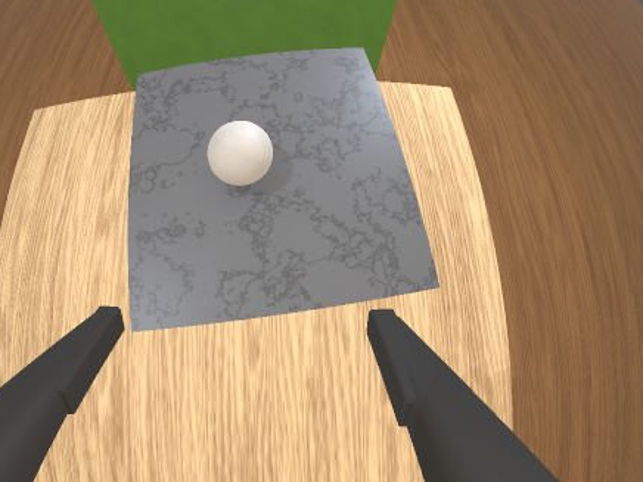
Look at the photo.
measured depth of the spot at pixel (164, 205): 410 mm
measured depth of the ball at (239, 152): 364 mm
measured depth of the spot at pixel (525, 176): 1418 mm
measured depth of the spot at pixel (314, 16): 753 mm
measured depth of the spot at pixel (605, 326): 1238 mm
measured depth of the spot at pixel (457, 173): 467 mm
